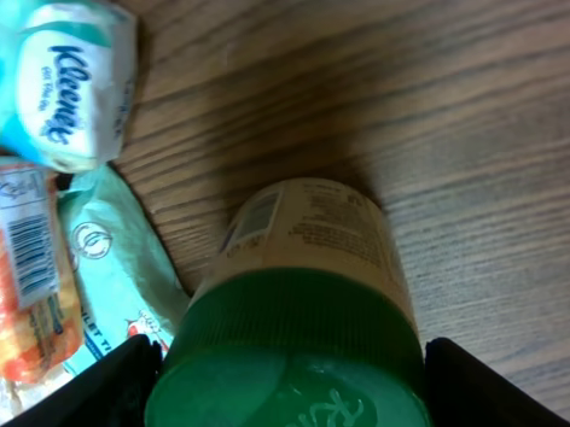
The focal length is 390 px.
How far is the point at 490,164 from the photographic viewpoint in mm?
138

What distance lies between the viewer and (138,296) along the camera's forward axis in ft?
0.499

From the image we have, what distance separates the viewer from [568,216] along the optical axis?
5.64 inches

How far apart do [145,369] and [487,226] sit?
0.424 feet

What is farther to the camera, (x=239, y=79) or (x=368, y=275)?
(x=239, y=79)

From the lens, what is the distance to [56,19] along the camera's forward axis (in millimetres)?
106

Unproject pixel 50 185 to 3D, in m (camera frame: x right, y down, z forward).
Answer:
(-0.081, -0.010, 0.138)

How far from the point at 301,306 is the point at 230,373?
18 mm

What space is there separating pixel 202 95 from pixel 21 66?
53 millimetres

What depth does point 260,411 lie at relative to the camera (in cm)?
7.2

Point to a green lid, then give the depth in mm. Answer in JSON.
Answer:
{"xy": [294, 347], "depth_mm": 69}

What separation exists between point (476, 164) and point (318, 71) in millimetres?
66

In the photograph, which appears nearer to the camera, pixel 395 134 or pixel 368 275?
pixel 368 275

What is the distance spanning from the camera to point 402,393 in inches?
2.75

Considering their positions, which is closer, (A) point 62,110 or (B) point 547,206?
(A) point 62,110

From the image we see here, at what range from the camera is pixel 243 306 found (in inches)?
3.10

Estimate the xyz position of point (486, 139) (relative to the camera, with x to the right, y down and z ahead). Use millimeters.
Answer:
(71, -26, 135)

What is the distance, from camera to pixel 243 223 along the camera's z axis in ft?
0.404
